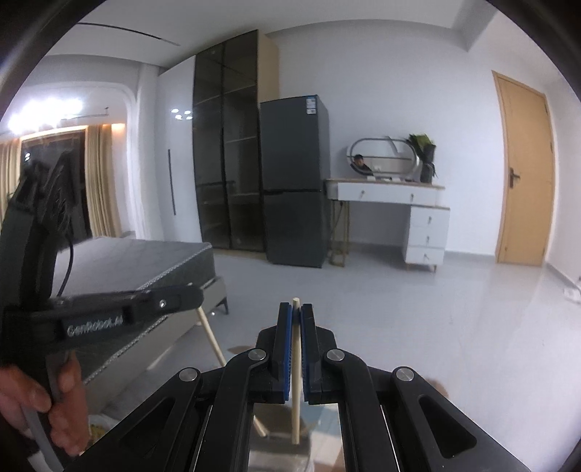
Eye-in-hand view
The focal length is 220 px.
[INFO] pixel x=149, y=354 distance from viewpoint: 71.2 centimeters
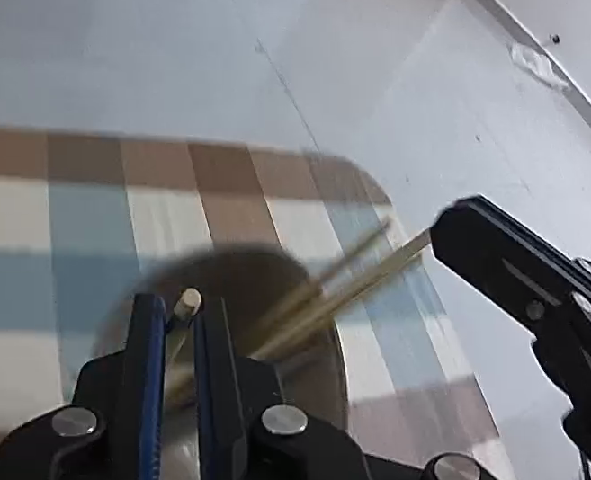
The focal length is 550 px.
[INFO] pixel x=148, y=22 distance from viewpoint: 122.7 centimeters
